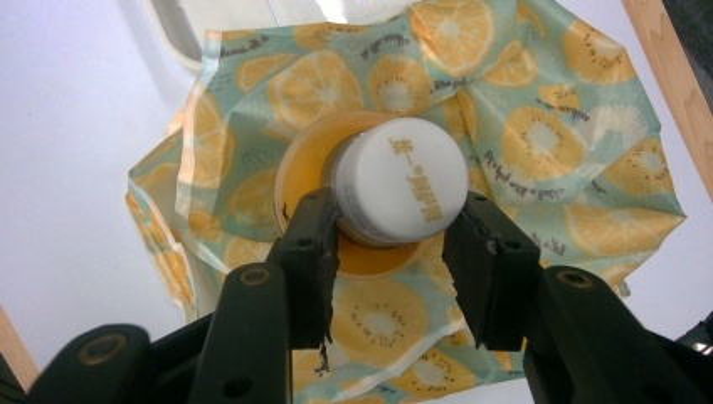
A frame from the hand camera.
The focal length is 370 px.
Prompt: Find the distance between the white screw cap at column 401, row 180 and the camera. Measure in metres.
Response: 0.086

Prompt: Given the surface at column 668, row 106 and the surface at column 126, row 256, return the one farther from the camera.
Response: surface at column 668, row 106

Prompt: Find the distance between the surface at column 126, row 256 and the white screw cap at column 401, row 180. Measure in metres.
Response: 0.205

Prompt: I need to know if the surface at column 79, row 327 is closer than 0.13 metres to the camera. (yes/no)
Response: no

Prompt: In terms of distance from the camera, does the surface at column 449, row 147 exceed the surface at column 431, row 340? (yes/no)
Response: no

